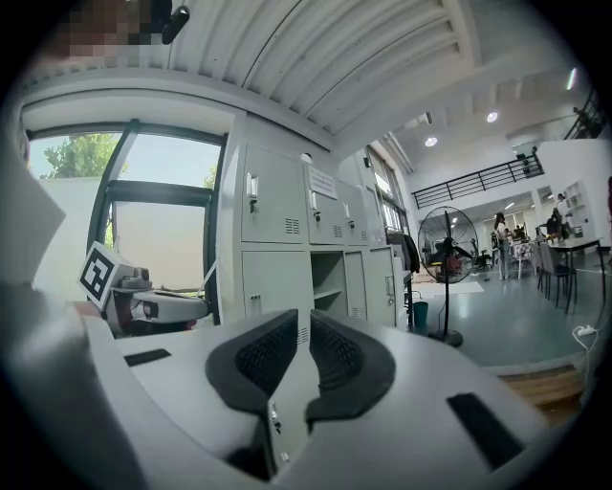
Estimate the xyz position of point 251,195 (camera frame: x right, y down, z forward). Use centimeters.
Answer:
(-19.8, -16.8, 49.9)

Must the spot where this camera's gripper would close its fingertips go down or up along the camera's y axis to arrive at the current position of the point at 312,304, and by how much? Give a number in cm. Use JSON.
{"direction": "down", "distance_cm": 21.6}

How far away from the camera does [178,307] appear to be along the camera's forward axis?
0.141 meters

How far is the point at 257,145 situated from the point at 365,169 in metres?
2.447

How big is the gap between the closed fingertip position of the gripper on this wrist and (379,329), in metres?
0.062

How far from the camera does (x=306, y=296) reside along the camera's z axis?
0.572 metres

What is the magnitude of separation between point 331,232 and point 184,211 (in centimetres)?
111.6

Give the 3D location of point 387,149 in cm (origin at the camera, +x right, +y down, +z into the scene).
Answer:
(286.6, -316.8, 409.4)

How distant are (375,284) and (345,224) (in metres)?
0.376

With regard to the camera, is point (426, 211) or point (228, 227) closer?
point (228, 227)

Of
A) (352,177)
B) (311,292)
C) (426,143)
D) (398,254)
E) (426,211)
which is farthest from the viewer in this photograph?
(426,211)

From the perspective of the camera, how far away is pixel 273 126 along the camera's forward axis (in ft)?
4.085

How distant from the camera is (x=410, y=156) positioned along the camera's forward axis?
433.5cm

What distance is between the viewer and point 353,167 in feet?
6.814

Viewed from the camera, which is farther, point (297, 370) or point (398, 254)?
point (398, 254)

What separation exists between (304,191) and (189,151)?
1219 millimetres

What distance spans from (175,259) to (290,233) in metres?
0.952

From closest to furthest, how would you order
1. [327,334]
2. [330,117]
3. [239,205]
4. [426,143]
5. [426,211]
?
1. [327,334]
2. [239,205]
3. [330,117]
4. [426,143]
5. [426,211]

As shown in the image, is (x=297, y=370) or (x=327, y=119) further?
(x=327, y=119)

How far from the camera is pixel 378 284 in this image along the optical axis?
66.9 centimetres

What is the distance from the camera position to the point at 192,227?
95.5 cm

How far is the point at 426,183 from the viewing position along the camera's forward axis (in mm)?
4445

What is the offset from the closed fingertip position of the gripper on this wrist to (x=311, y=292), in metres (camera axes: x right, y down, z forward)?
(0.034, 0.163, 0.484)

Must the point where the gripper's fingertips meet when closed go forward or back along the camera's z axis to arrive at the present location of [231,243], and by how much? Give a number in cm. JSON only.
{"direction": "forward", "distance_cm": 32.8}

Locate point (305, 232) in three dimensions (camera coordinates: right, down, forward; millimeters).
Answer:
(3, -41, 632)

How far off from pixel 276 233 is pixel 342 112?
1712mm

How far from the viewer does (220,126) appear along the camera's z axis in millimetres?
1034
